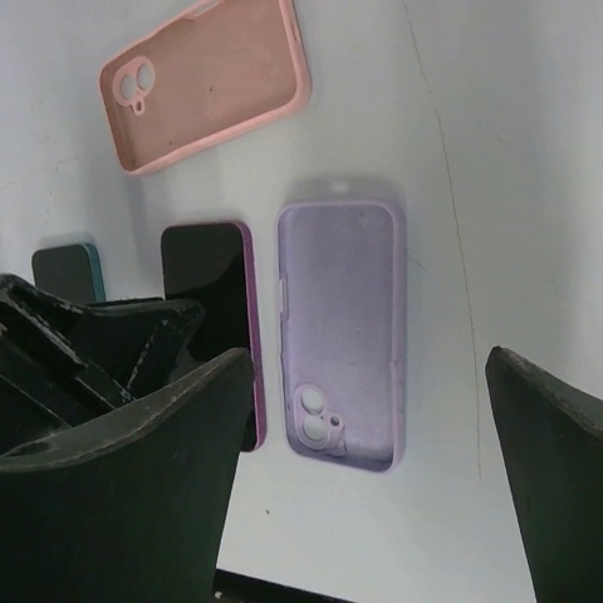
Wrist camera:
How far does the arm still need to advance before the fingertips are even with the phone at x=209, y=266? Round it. 13 centimetres
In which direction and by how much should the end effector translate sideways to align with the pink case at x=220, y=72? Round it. 9 centimetres left
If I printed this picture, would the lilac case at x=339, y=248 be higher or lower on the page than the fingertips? higher
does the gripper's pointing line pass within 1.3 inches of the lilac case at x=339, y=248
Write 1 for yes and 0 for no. 0
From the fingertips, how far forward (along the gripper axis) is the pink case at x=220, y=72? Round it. 21 centimetres
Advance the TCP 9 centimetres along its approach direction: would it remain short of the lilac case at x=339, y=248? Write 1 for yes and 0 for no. 1
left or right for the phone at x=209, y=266 left
